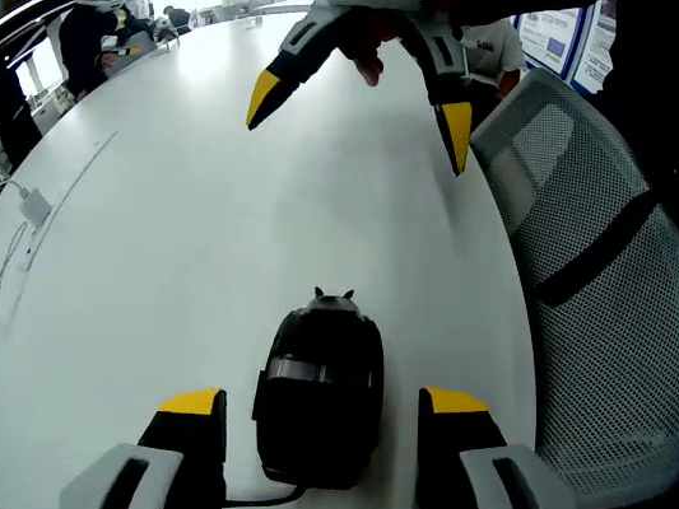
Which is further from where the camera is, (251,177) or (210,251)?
(251,177)

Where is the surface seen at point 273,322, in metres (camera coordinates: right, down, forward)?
(-0.046, 0.047, 0.180)

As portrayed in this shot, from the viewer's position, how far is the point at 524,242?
0.826 feet

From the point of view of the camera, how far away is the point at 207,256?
204 millimetres

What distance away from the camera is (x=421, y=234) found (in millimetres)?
229

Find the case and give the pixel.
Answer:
[317,390]

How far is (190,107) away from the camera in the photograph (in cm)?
35.7

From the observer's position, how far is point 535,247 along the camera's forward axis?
0.775 feet

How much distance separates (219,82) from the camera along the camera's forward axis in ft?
1.363

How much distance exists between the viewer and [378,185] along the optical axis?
0.846ft

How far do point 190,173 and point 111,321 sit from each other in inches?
7.01

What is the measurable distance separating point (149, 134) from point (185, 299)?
321mm

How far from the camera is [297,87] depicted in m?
0.184

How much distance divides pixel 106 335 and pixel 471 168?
0.420 m

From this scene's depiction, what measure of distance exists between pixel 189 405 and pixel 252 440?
81mm

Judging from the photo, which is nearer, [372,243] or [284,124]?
[372,243]

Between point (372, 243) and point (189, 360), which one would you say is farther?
point (372, 243)

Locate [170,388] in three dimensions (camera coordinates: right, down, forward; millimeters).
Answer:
(-119, 93, 144)
